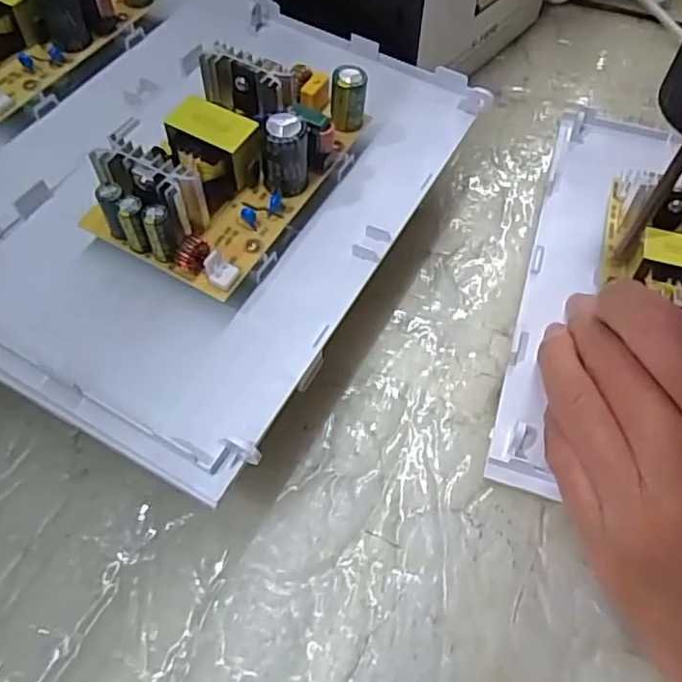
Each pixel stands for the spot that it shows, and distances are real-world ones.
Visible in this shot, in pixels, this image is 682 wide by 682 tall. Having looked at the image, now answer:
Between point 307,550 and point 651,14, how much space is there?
0.354 meters

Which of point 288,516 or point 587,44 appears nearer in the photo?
point 288,516

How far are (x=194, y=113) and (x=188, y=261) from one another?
5.3cm

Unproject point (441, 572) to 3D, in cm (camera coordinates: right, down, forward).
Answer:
(3.3, 7.4, 21.4)

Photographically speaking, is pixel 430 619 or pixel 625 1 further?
pixel 625 1

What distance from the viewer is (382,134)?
0.848 ft

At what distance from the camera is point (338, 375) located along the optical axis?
24.8 cm

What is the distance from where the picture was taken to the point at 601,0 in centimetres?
36.6

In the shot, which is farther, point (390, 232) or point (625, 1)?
point (625, 1)

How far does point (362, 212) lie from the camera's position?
0.769ft

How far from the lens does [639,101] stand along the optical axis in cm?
32.6

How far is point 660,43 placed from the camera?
0.348 meters

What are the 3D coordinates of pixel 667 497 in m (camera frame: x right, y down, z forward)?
(0.092, 0.043, 0.182)

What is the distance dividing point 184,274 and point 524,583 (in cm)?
14.8

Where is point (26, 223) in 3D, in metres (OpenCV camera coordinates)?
(-0.112, -0.042, 0.229)

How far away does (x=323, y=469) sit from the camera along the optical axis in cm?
23.1

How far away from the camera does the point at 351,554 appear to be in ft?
0.713

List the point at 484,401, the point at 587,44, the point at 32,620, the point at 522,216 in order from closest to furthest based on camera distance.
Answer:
the point at 32,620 < the point at 484,401 < the point at 522,216 < the point at 587,44

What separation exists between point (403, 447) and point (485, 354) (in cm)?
5.2

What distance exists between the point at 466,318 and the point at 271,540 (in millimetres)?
114

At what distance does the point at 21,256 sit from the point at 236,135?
86mm

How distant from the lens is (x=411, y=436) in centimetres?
23.8

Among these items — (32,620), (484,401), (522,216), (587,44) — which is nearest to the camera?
(32,620)
